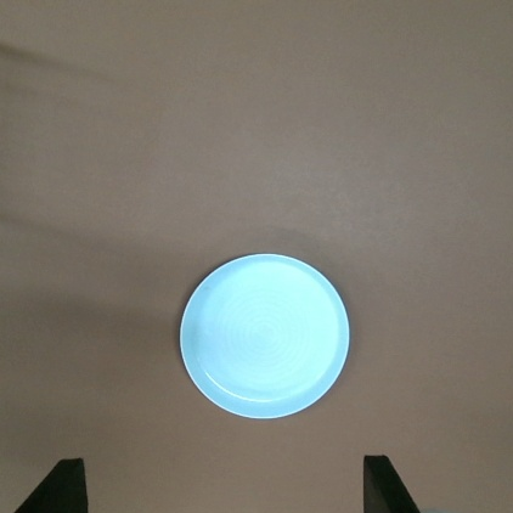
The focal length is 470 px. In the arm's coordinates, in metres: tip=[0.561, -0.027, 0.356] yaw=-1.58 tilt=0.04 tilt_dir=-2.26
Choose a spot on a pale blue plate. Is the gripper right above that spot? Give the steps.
Pale blue plate: at (265, 331)
Going straight down, the gripper lands at: (232, 302)
Offset right in the picture ≈ 0.035 m
Offset up in the picture ≈ -0.033 m
Picture right, in the arm's axes = (cos(yaw), sin(yaw)) = (cos(-1.58), sin(-1.58)) = (-0.009, -1.000)
Picture up, in the arm's axes = (-sin(yaw), cos(yaw)) = (1.000, -0.009)
Move = offset right × picture right + offset up × picture up = 0.035 × (-0.009, -1.000) + (-0.033) × (1.000, -0.009) = (-0.033, -0.035) m
Goal = tip + move = (0.561, -0.027) + (-0.033, -0.035) = (0.528, -0.062) m
Length of the move = √((-0.033)² + (-0.035)²) = 0.048 m
Lined up (within 0.02 m)? 0.048 ≥ 0.02, so no
